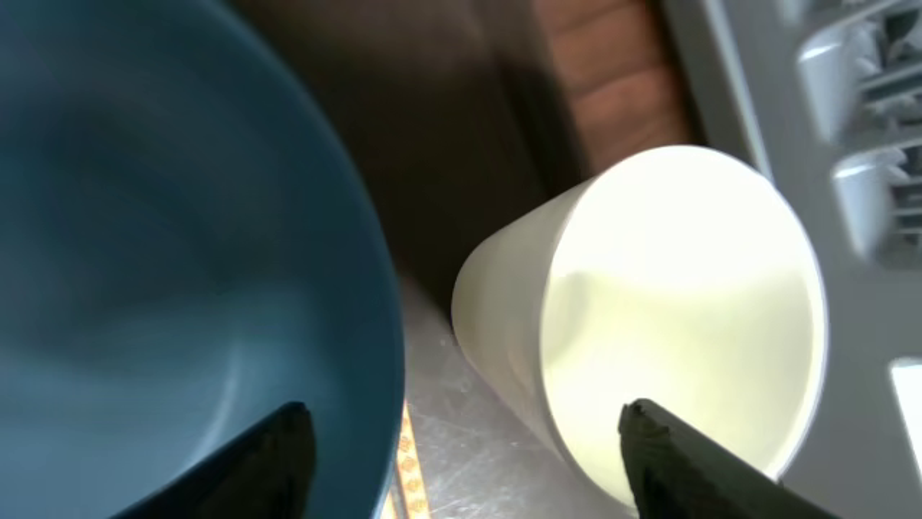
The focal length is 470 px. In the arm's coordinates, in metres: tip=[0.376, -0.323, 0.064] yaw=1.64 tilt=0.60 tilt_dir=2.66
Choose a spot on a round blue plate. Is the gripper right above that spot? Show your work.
Round blue plate: at (199, 307)
Going straight down, the gripper lands at: (393, 368)
Error right in the picture: about -0.059 m
Error up in the picture: about 0.021 m
Picture right, in the arm's axes = (cos(yaw), sin(yaw)) = (cos(1.64), sin(1.64)) = (-0.069, 0.998)
Picture up, in the arm's axes = (-sin(yaw), cos(yaw)) = (-0.998, -0.069)
Move = error right * picture right + error up * picture up = -0.059 * (-0.069, 0.998) + 0.021 * (-0.998, -0.069) = (-0.017, -0.060) m
Goal = tip + move = (0.376, -0.323) + (-0.017, -0.060) = (0.359, -0.383) m
Distance to move = sqrt((-0.017)^2 + (-0.060)^2) = 0.062 m
Lined up (within 0.02 m)? 0.062 >= 0.02, so no
